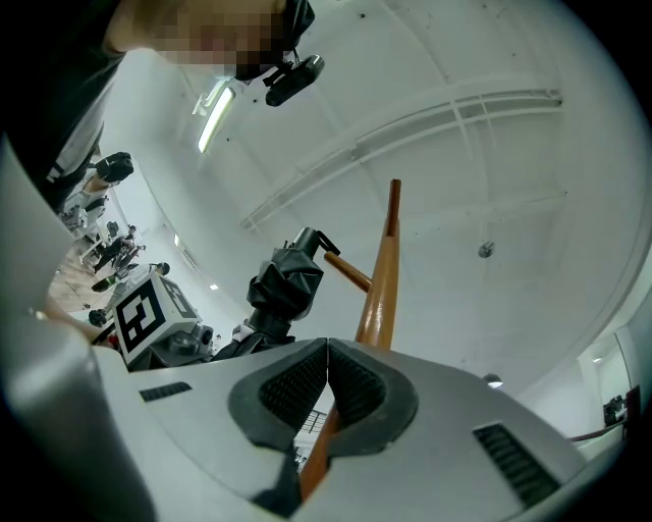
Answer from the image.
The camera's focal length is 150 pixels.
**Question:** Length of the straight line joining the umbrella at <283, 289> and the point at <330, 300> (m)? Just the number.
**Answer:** 3.8

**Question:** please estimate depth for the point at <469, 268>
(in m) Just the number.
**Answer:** 2.0

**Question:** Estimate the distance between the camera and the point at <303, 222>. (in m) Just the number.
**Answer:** 2.8

